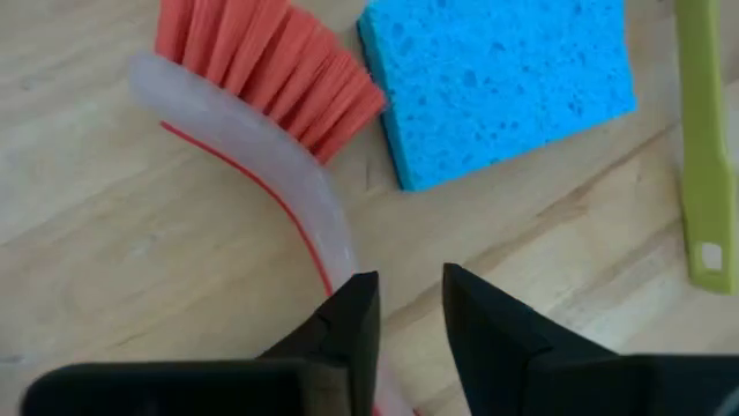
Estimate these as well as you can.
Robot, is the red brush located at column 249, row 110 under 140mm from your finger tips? Yep
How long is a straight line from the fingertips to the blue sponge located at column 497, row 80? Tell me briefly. The blue sponge located at column 497, row 80 is 78mm away.
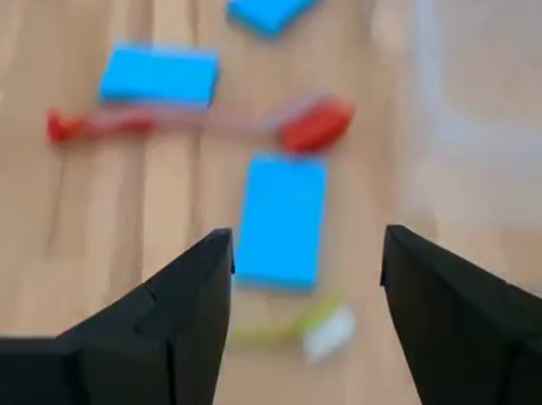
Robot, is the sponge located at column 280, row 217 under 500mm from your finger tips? Yep
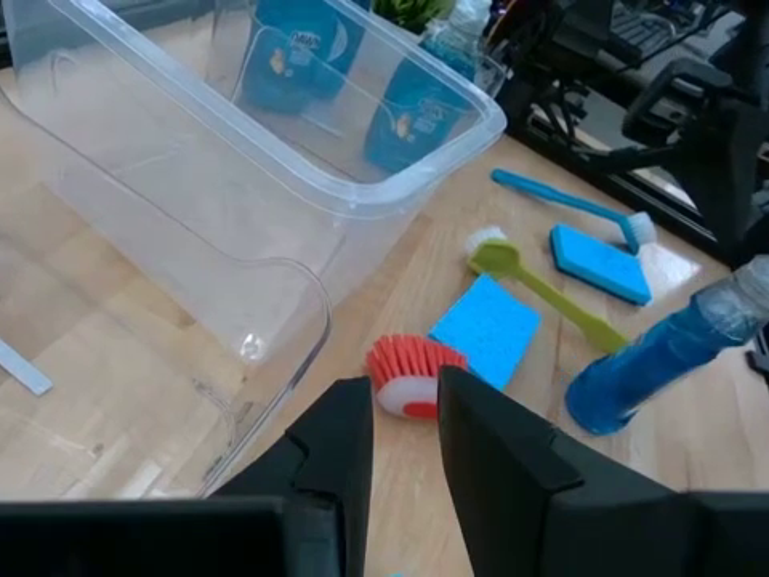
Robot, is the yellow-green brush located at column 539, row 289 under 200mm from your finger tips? Nope
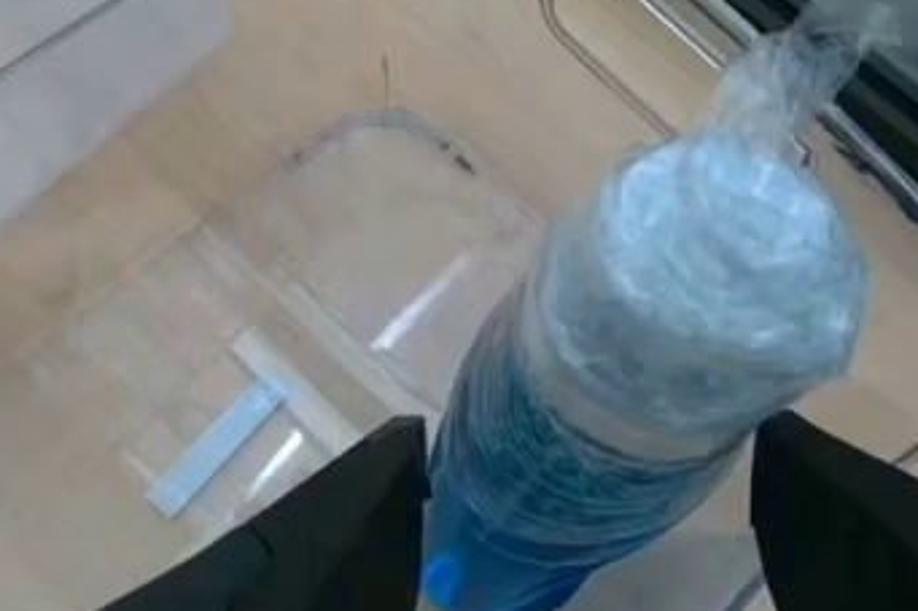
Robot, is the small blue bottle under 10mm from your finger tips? Nope
